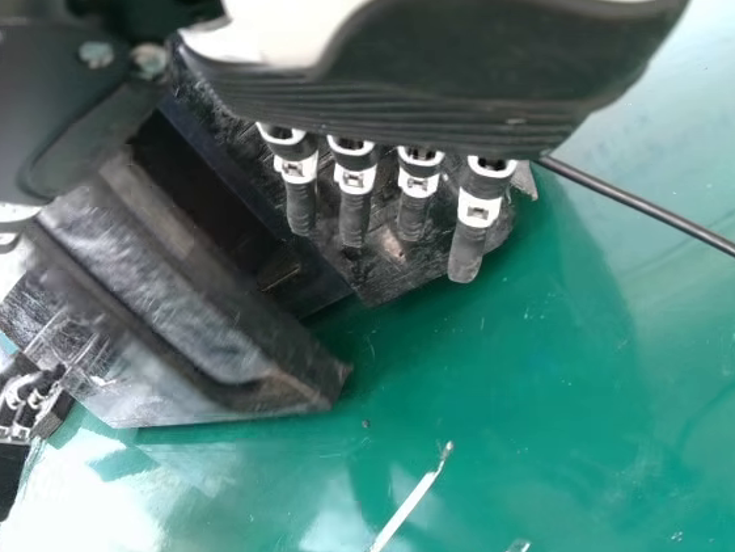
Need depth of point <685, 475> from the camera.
The depth is 0.13 m.
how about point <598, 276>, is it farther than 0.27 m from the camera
no
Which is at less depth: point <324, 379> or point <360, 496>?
It looks like point <360, 496> is nearer.
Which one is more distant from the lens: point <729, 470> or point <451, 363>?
Point <451, 363>, by depth.
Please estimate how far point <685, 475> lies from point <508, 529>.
It's about 0.06 m.
